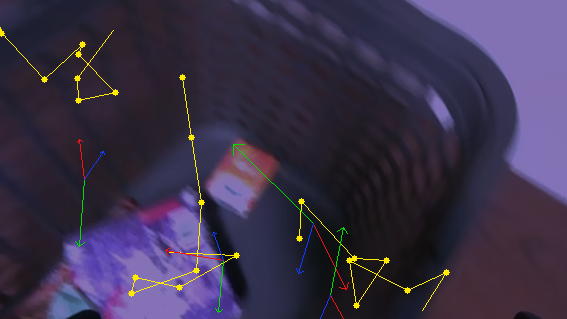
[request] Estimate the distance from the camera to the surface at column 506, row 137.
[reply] 0.256 metres.
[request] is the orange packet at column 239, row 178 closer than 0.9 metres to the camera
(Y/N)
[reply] Y.
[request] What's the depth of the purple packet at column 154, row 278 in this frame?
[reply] 0.367 metres.
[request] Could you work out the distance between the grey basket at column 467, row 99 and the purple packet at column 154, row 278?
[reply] 0.295 metres.
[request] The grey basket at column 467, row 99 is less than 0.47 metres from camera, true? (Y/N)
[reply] Y.
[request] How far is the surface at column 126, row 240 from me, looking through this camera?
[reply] 0.375 metres.
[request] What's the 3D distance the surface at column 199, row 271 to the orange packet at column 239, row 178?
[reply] 0.127 metres.
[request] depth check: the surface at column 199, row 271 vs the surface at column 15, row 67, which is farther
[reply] The surface at column 199, row 271.
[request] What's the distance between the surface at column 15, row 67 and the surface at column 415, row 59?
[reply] 0.271 metres.
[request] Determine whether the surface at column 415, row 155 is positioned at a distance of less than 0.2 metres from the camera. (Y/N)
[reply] N.
